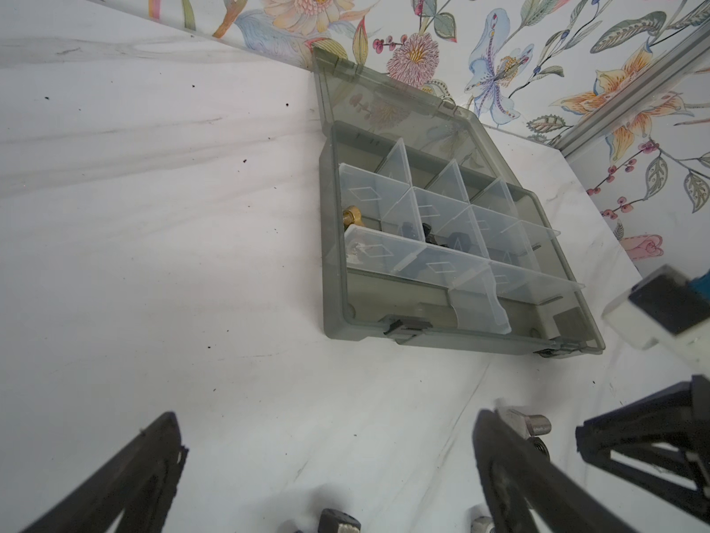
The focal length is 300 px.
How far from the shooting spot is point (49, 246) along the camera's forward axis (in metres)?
0.171

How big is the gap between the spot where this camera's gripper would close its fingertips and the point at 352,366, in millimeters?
144

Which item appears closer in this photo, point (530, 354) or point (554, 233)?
point (530, 354)

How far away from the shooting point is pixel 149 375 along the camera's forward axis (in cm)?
17.0

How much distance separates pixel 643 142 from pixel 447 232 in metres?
0.578

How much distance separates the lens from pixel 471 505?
0.236m

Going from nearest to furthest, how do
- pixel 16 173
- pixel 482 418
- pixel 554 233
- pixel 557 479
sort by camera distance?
pixel 557 479
pixel 482 418
pixel 16 173
pixel 554 233

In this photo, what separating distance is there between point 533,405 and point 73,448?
14.27 inches

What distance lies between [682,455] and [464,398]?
127 millimetres

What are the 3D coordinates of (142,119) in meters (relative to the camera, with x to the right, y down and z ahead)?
(-0.185, -0.120, 0.241)

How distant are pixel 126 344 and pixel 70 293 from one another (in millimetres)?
45

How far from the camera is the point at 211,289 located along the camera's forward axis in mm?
209

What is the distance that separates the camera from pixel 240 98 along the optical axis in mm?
308

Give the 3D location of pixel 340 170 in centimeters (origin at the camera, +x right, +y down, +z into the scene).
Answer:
(-1.3, -7.5, 24.7)

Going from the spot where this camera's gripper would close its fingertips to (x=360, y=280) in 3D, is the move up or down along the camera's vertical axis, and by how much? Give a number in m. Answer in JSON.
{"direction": "up", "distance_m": 0.037}

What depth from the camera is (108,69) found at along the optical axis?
0.246 meters

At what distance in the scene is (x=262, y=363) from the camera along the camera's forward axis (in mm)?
205

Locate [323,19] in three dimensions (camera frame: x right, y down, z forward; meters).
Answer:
(-0.043, -0.304, 0.384)

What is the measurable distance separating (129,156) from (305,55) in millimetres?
292

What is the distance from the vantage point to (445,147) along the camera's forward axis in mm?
451

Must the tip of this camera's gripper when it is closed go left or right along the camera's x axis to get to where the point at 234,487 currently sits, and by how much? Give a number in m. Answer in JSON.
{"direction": "left", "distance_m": 0.062}

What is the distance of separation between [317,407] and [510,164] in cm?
51.8

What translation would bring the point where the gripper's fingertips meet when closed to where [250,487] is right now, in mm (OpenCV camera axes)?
(-54, 74, 77)

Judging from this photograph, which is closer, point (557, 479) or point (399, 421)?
point (557, 479)

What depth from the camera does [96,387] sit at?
0.156 metres

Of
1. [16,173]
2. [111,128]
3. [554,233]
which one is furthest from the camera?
[554,233]

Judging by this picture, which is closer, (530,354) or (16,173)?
(16,173)
